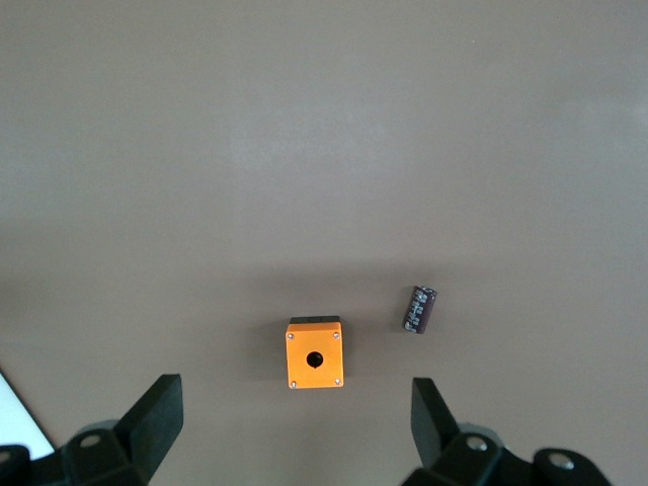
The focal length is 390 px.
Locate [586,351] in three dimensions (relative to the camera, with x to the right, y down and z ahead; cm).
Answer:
(38.0, 15.7, 56.7)

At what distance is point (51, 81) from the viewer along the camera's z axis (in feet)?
1.71

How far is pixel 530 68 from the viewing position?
1.695 ft

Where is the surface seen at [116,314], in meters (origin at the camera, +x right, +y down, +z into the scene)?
(-0.304, 0.101, 0.564)

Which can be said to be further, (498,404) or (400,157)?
(498,404)

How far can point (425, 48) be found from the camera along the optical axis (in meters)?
0.51

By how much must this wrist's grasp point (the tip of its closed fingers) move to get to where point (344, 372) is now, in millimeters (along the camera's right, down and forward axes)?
(37, 127, 410)

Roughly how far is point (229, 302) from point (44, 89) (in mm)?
381

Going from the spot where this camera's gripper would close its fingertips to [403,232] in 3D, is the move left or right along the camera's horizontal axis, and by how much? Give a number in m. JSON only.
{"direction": "right", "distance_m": 0.118}

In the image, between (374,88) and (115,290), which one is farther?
(115,290)

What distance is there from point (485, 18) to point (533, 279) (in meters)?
0.36

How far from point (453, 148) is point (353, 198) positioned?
5.94 inches

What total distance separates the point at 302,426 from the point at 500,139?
1.643 ft

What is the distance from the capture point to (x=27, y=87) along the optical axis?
524mm

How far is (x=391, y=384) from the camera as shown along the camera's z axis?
57.6 centimetres

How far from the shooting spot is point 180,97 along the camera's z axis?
0.52 metres

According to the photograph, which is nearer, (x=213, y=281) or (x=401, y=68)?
(x=401, y=68)

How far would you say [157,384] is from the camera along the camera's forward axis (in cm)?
13.9

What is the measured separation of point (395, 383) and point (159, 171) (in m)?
0.45

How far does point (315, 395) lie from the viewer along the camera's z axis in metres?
0.58

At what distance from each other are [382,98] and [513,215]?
242 mm

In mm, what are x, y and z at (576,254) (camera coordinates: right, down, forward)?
(353, 14, 549)

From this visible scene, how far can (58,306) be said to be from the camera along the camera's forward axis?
563 mm

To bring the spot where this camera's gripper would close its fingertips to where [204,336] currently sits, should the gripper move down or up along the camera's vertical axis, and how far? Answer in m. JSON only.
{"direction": "down", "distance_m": 0.074}

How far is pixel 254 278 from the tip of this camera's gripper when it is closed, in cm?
40.3
